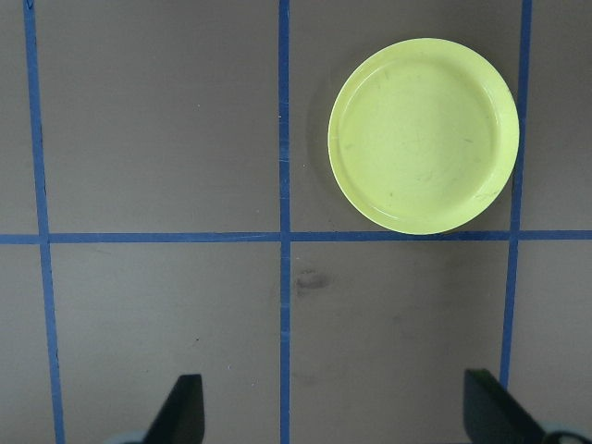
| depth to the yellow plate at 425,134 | 43 centimetres |
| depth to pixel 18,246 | 43 centimetres |
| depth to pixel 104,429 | 46 centimetres |
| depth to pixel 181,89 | 42 centimetres |
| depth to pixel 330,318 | 45 centimetres |
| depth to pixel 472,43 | 42 centimetres |
